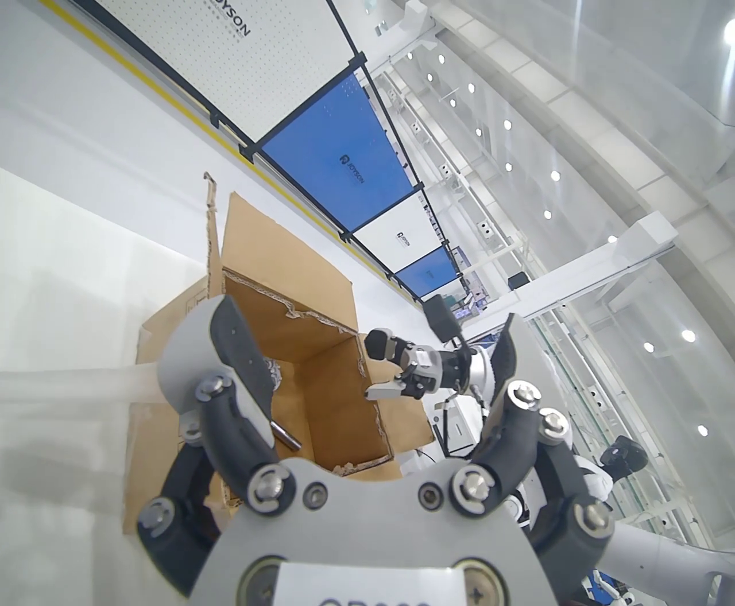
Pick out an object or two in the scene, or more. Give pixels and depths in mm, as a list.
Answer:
- box (320, 389): 540 mm

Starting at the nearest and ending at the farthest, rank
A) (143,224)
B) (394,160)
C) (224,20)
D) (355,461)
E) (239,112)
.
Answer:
(355,461) < (143,224) < (224,20) < (239,112) < (394,160)

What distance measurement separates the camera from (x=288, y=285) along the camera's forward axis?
0.399 metres

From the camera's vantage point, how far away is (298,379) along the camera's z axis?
564mm

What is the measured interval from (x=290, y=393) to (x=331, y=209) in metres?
2.706

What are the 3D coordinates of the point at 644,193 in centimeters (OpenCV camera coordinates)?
(586.5, -240.4, 553.5)

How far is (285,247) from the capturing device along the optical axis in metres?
0.424

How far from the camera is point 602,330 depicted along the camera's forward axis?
7504 mm

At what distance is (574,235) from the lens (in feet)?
24.562

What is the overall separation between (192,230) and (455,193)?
26.800 feet

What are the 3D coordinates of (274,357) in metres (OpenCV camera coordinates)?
(-0.193, 0.105, 0.528)

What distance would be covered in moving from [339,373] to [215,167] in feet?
5.990

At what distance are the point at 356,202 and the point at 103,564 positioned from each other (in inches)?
120.82

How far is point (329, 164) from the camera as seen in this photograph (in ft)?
8.144

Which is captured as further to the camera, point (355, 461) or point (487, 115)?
point (487, 115)

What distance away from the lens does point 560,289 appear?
6407 mm

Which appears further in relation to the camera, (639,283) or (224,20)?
(639,283)

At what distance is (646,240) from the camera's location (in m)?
5.297
